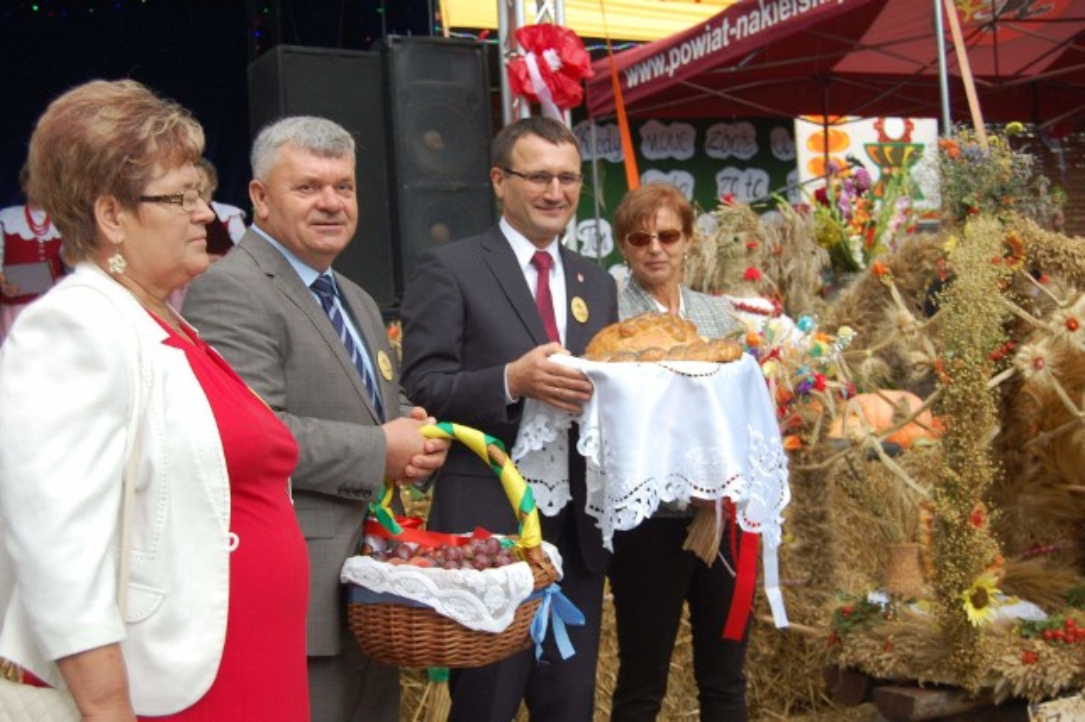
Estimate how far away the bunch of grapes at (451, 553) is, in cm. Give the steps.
Endpoints: (367, 555), (516, 550)
True span ≈ 28.9 cm
Apparent span = √((516 − 367)² + (555 − 550)²) = 149 px
Focal length ≈ 1360 px
Depth = focal length × true span / apparent span = 1360 × 28.9 / 149 = 263.8 cm
